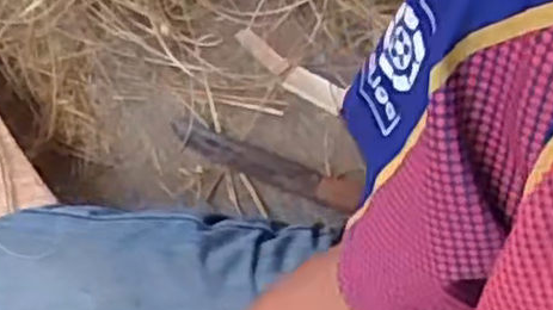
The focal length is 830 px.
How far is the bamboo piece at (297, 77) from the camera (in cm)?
97.0
